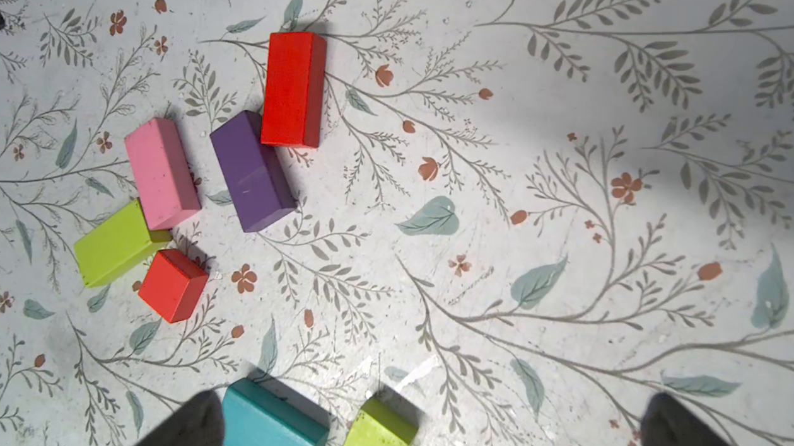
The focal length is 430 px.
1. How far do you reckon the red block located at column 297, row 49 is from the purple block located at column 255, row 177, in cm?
7.2 cm
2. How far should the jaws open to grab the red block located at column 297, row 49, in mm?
32 mm
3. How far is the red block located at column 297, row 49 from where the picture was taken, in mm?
238 mm
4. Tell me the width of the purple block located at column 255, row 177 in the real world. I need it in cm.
3.3 cm
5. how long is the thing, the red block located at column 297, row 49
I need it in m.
0.059 m
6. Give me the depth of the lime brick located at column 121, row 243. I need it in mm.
265 mm
